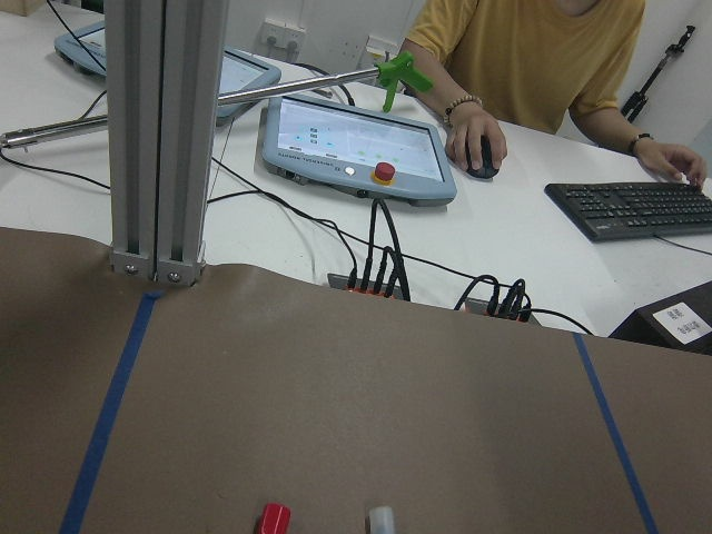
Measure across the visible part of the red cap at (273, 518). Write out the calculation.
True span ≈ 1.7 cm
Opposite edges: (260, 518), (288, 518)
Span in the image = 288 - 260 = 28 px
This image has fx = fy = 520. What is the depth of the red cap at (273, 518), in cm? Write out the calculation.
Depth = focal length * true span / span in the image = 520 * 1.7 / 28 = 31.6 cm
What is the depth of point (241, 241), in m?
0.635
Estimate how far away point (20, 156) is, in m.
0.629
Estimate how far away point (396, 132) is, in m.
0.878
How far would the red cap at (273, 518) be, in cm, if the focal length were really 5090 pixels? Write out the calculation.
Depth = focal length * true span / span in the image = 5090 * 1.7 / 28 = 309.0 cm
